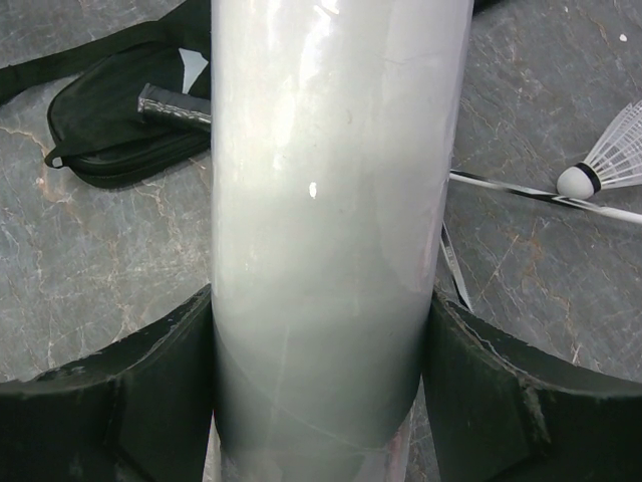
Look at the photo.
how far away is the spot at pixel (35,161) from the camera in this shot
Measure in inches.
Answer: 13.6
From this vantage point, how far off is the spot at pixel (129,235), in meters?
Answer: 0.329
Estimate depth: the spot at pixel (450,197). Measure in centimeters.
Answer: 33.8
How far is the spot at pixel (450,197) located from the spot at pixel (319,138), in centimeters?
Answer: 27.0
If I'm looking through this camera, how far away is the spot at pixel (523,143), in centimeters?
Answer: 35.0
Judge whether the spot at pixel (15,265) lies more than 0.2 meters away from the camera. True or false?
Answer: true
